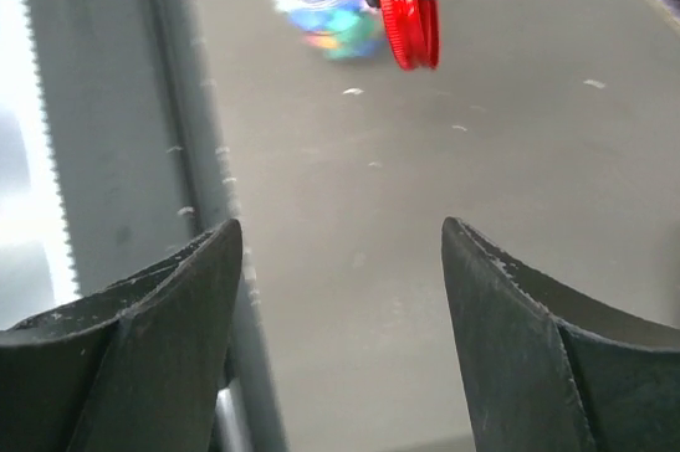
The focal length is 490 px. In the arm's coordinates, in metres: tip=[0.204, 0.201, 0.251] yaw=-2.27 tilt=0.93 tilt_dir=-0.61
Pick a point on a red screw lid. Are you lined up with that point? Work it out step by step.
Red screw lid: pixel (408, 11)
Where the gripper would land if it went straight down: (380, 204)
Error right in the image ≈ 0.021 m
Error up in the image ≈ 0.075 m
Image right, in the arm's axes = (cos(yaw), sin(yaw)) = (cos(-2.27), sin(-2.27)) = (-0.644, -0.765)
Image up, in the arm's axes = (-sin(yaw), cos(yaw)) = (0.765, -0.644)
Move = error right · image right + error up · image up = 0.021 · (-0.644, -0.765) + 0.075 · (0.765, -0.644) = (0.044, -0.064) m
New position = tip + move = (0.204, 0.201) + (0.044, -0.064) = (0.248, 0.137) m
Distance to move = √(0.044² + (-0.064)²) = 0.078 m
Lined up (within 0.02 m)? 0.078 ≥ 0.02, so no
